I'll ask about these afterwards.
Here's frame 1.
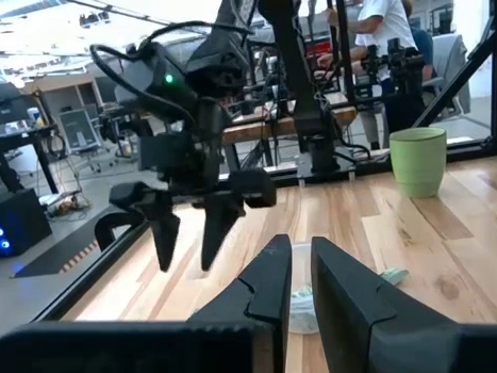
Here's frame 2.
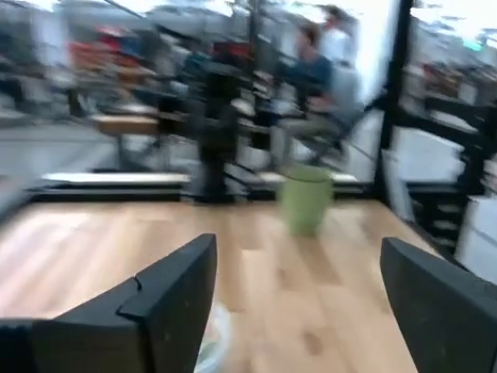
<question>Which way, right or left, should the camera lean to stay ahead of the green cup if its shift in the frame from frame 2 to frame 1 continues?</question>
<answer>right</answer>
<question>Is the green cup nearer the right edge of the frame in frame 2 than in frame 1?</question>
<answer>no</answer>
